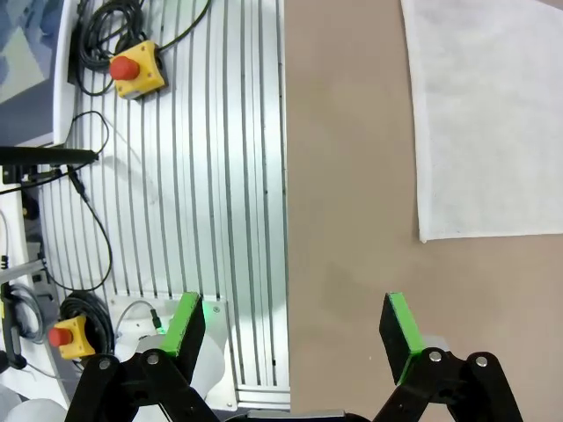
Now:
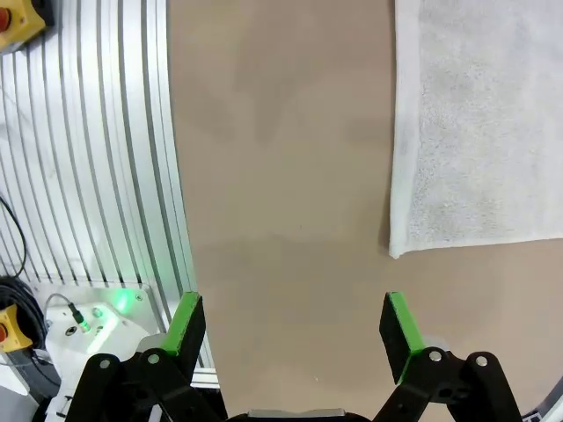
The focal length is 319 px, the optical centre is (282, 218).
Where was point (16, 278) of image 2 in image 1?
[90, 291]
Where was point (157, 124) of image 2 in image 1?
[251, 168]
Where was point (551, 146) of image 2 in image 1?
[525, 163]
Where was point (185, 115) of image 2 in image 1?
[295, 146]
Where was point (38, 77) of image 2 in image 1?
[151, 123]
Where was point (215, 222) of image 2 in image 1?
[309, 216]
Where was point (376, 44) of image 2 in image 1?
[403, 107]
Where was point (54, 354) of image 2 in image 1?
[125, 355]
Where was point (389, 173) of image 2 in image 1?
[416, 185]
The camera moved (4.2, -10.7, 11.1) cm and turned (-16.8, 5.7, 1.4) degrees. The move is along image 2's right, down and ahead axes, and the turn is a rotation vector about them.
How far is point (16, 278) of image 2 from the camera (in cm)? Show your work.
In image 1: (90, 291)
Lens distortion: too large to triangulate
Depth by eye ≈ 41.9 cm
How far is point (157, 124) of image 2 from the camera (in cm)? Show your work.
In image 1: (251, 168)
Lens distortion: too large to triangulate
Depth by eye ≈ 32.9 cm
